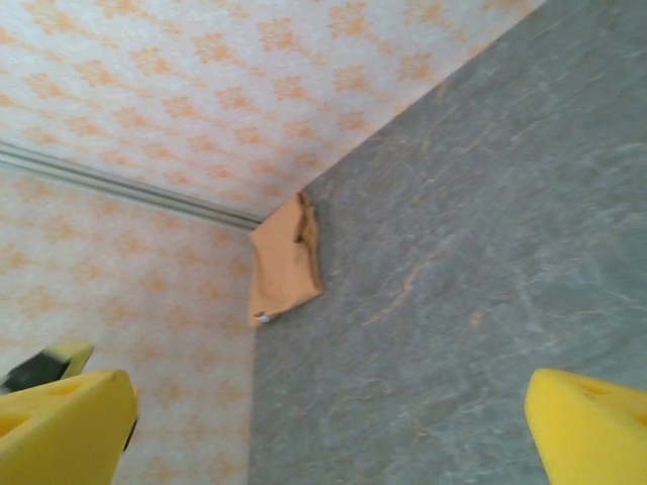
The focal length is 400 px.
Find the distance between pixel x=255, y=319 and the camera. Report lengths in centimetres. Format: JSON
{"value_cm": 80.4}
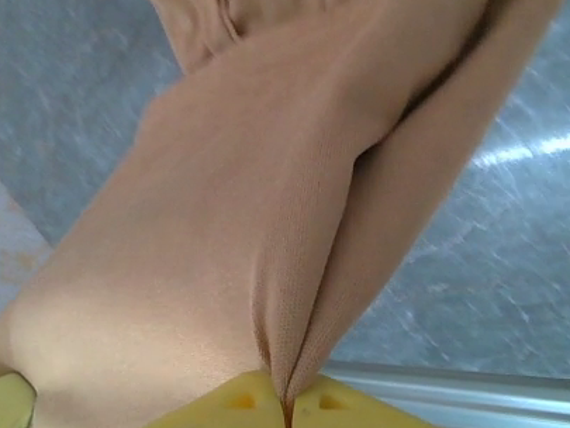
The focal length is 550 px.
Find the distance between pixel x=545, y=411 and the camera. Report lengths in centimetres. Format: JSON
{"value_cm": 33.3}
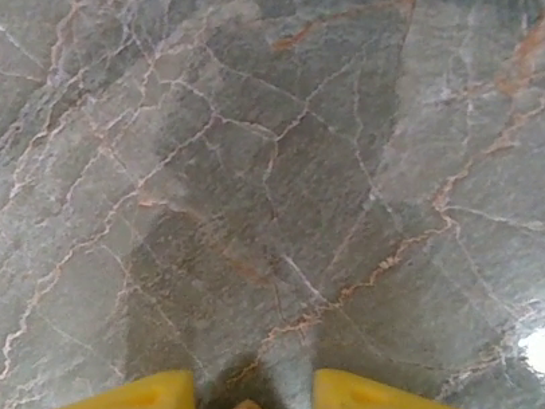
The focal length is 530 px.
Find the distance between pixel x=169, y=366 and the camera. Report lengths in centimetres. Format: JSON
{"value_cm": 9.6}
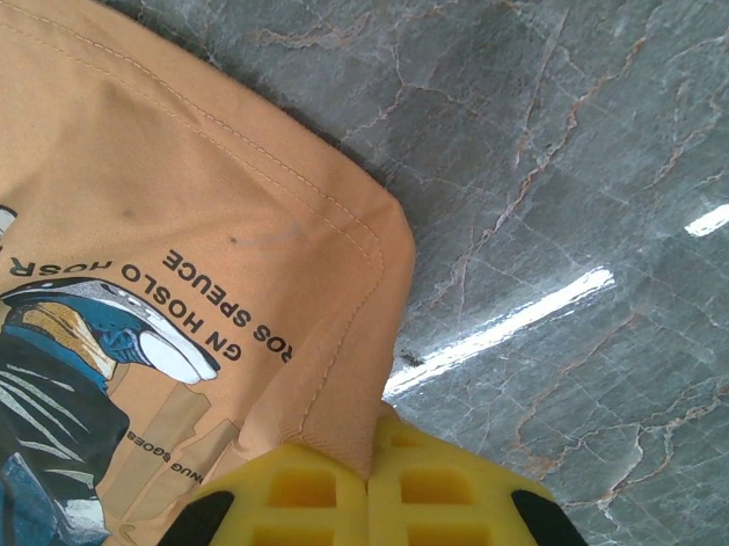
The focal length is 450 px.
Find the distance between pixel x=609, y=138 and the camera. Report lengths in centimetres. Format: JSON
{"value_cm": 11.0}
